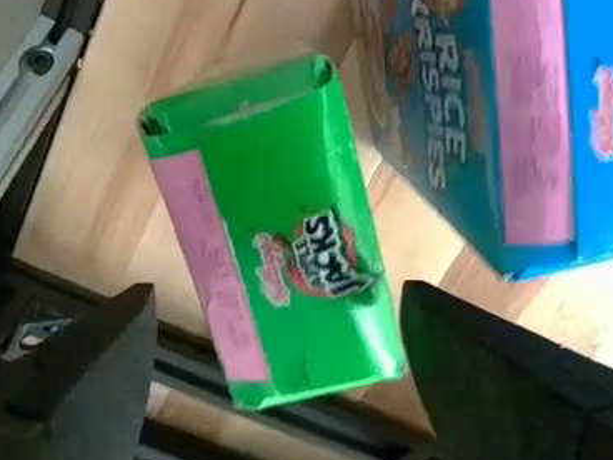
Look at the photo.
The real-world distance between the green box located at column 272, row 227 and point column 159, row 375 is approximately 17 centimetres.
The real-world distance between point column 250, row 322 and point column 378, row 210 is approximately 14 centimetres.
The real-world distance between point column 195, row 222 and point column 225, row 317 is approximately 2 centimetres.
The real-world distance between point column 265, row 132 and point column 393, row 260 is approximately 16 centimetres.
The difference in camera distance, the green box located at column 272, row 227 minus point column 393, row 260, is -15 centimetres.
